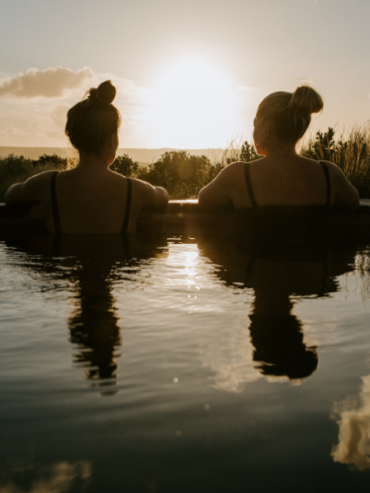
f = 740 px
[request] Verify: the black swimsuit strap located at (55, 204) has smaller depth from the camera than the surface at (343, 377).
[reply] Nope.
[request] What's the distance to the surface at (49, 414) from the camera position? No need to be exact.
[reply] Roughly 127 centimetres.
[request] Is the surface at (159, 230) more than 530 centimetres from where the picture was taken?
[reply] Nope.
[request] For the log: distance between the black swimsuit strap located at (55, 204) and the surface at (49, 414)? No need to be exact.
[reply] Roughly 123 centimetres.
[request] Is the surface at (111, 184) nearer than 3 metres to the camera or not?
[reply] Yep.
